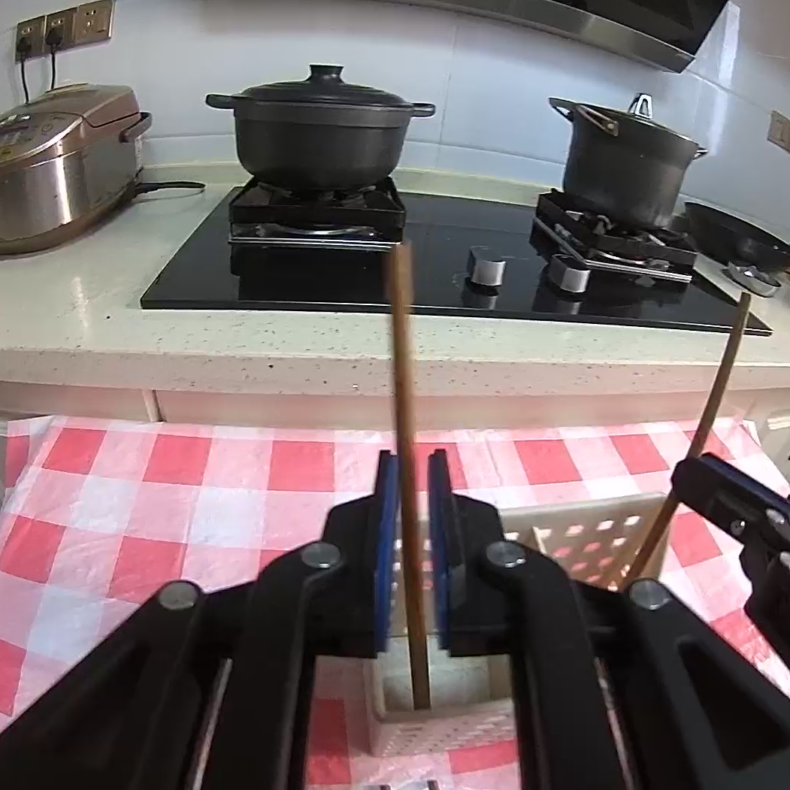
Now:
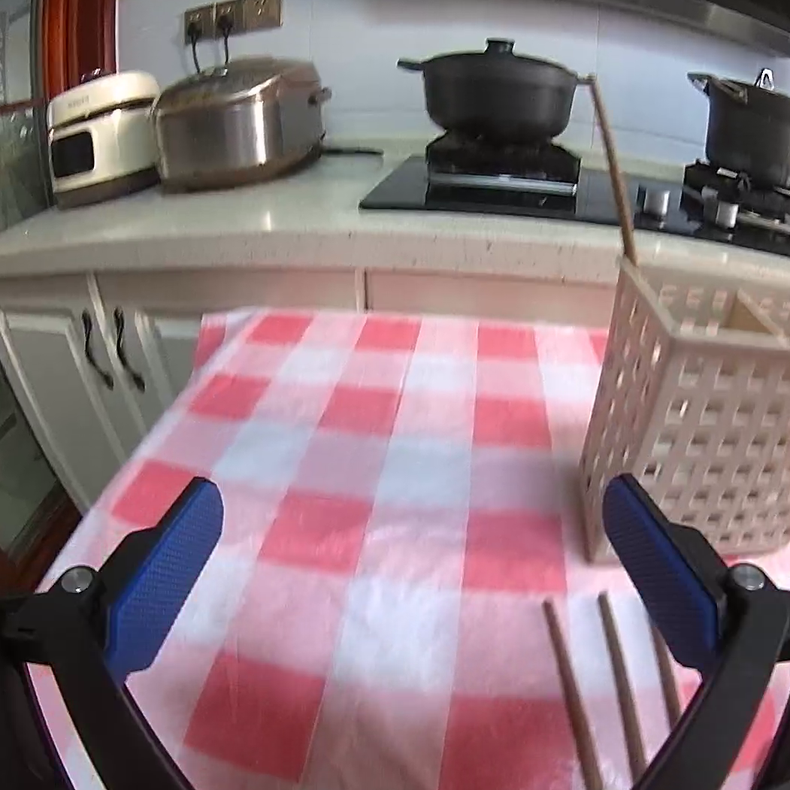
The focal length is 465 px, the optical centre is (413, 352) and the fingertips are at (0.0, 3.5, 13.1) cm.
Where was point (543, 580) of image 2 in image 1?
[328, 772]
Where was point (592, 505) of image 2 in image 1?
[373, 695]
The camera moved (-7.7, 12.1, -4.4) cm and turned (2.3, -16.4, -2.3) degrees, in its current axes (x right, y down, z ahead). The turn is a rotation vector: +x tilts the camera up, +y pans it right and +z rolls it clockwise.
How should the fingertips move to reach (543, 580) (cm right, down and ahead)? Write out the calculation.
Same point in image 1: (328, 772)
Lens distortion: too large to triangulate
Depth by eye ≈ 22.0 cm
Right of the camera ≈ 7.0 cm
Down from the camera ≈ 12.2 cm
From the fingertips = (right, down, depth) - fingertips = (7.0, 12.2, 22.0) - (0.0, 3.5, 13.1) = (7.0, 8.7, 8.9) cm
Would closing now pinch that exact spot? no
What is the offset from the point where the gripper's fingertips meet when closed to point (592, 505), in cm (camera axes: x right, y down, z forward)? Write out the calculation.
Same point in image 1: (373, 695)
Lens distortion: too large to triangulate
Depth by eye ≈ 23.8 cm
Right of the camera ≈ 10.1 cm
Down from the camera ≈ 8.6 cm
From the fingertips = (right, down, depth) - fingertips = (10.1, 8.6, 23.8) - (0.0, 3.5, 13.1) = (10.1, 5.1, 10.7) cm
Would closing now pinch that exact spot? no
